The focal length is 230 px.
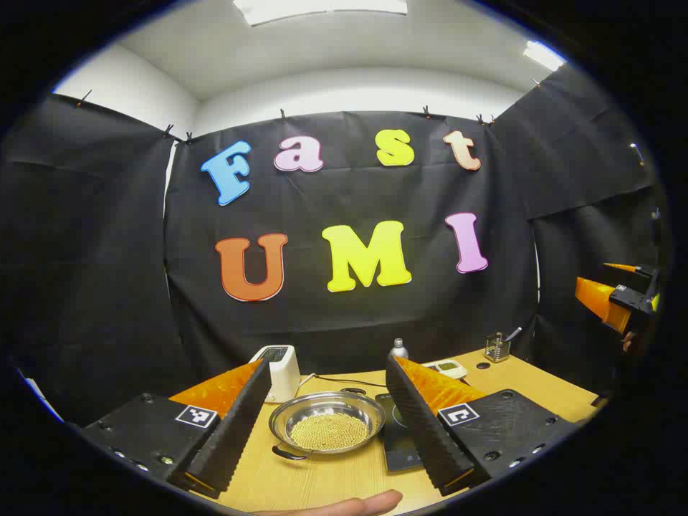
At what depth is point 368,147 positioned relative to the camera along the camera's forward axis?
0.986 metres

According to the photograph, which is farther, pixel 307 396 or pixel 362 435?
pixel 307 396

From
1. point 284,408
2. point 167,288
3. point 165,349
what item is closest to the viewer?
point 284,408

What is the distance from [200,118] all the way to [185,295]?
4.587 ft

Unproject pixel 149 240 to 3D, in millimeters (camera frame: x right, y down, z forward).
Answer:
(-835, -93, 722)

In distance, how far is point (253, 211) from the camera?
0.921 metres

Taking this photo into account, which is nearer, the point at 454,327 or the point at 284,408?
the point at 284,408

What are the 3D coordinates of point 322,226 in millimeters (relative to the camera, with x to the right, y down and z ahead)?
(-87, -147, 939)

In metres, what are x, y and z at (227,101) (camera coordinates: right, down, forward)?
(-0.830, -1.326, 1.138)

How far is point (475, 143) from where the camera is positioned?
3.139 feet

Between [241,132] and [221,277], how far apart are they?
860 millimetres

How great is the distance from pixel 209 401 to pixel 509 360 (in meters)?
0.894

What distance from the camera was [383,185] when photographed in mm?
972

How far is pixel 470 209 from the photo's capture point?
91.8cm

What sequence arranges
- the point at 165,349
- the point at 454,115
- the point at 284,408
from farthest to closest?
the point at 454,115 → the point at 165,349 → the point at 284,408

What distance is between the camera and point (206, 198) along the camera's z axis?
90.5 centimetres

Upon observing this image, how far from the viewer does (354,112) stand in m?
1.006

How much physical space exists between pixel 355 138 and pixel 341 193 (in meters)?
0.355

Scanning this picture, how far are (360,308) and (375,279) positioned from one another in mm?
146

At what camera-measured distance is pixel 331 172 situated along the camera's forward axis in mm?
961

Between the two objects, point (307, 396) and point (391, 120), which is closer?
point (307, 396)

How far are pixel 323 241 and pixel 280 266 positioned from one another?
21.1 cm

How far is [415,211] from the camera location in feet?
3.154
